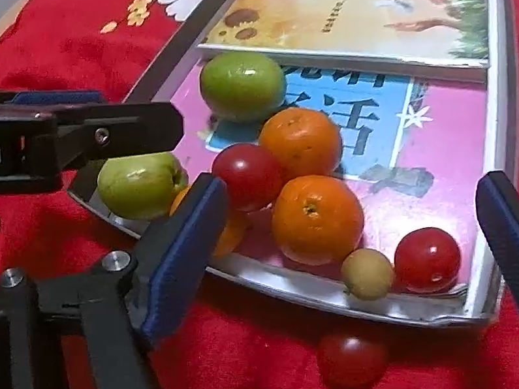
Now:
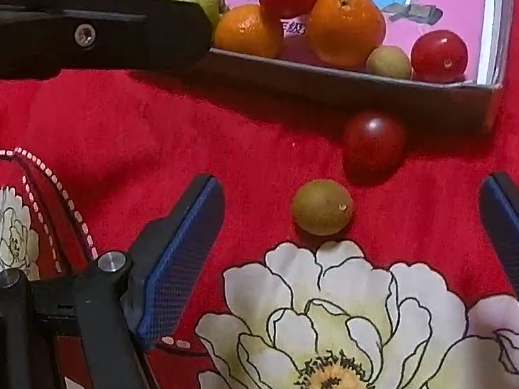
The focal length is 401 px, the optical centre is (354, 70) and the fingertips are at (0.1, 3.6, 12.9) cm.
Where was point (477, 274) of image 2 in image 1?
out of view
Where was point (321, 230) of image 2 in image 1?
out of view
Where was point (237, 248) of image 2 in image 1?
out of view
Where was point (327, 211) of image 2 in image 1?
out of view
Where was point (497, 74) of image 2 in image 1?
[492, 302]
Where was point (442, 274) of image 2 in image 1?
out of view
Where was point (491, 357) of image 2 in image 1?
out of view
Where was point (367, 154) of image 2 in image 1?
[345, 373]
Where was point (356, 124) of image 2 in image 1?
[333, 339]
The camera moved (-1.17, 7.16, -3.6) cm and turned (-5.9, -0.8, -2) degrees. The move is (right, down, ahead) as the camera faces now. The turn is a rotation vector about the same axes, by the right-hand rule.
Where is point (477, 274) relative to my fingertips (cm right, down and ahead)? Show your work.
In image 1: out of view, so can't triangulate
Depth by eye ≈ 14.0 cm
Right of the camera ≈ 4.9 cm
Down from the camera ≈ 8.2 cm
From the fingertips = (right, down, depth) − fingertips = (4.9, 8.2, 14.0) − (0.1, 3.6, 12.9) = (4.8, 4.6, 1.1) cm
Between the fingers? no
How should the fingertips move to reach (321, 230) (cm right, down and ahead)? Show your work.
In image 1: out of view, so can't triangulate
Depth by eye ≈ 15.9 cm
Right of the camera ≈ -1.4 cm
Down from the camera ≈ 6.7 cm
From the fingertips = (right, down, depth) − fingertips = (-1.4, 6.7, 15.9) − (0.1, 3.6, 12.9) = (-1.5, 3.1, 3.0) cm
Between the fingers? no
